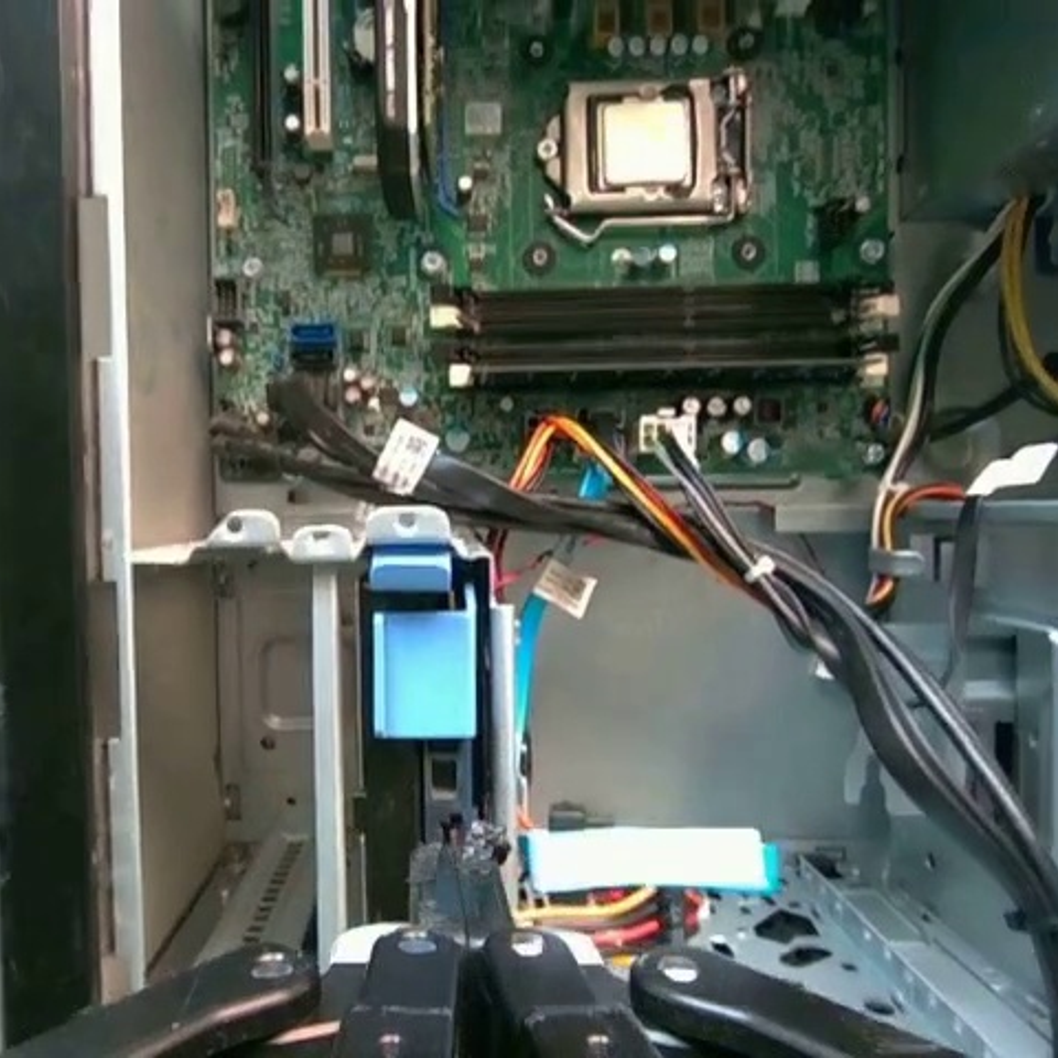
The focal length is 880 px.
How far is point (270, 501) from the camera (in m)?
0.33
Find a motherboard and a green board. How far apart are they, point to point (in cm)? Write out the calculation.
Motherboard: at (501, 214), depth ≈ 31.6 cm
Green board: at (821, 104), depth ≈ 30.9 cm
Difference in the image plane ≈ 12.0 cm
Depth difference = 31.6 − 30.9 = 0.7 cm
Total distance = √(difference in the image plane² + depth difference²) = √(12.0² + 0.7²) = 12.0 cm
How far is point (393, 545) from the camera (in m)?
0.18
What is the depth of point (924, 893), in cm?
29.7
